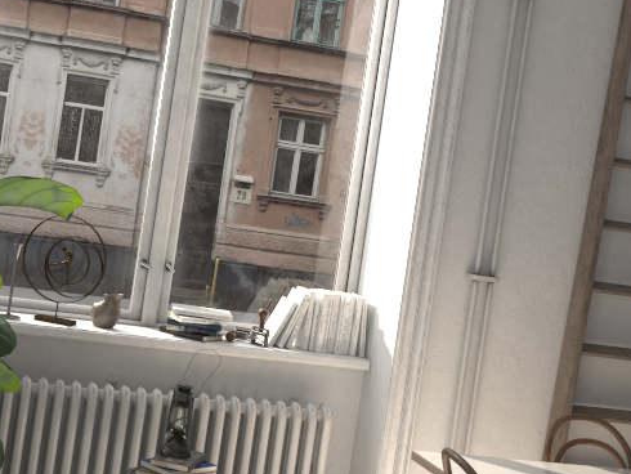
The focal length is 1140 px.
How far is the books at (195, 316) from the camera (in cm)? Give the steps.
Edge pixels: (167, 313), (232, 319)
True size ≈ 26.4 cm
Apparent size = √((232 - 167)² + (319 - 313)²) = 65 px
Distance = focal length × true size / apparent size = 1140 × 26.4 / 65 = 463.0 cm
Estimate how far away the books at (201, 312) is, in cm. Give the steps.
Edge pixels: (169, 312), (232, 317)
True size ≈ 25.8 cm
Apparent size = √((232 - 169)² + (317 - 312)²) = 63 px
Distance = focal length × true size / apparent size = 1140 × 25.8 / 63 = 466.9 cm
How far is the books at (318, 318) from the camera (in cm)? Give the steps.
Edge pixels: (323, 291), (316, 352)
True size ≈ 25.8 cm
Apparent size = √((323 - 316)² + (352 - 291)²) = 61 px
Distance = focal length × true size / apparent size = 1140 × 25.8 / 61 = 482.2 cm
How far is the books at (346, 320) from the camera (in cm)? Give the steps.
Edge pixels: (351, 293), (346, 355)
True size ≈ 26.1 cm
Apparent size = √((351 - 346)² + (355 - 293)²) = 62 px
Distance = focal length × true size / apparent size = 1140 × 26.1 / 62 = 479.9 cm
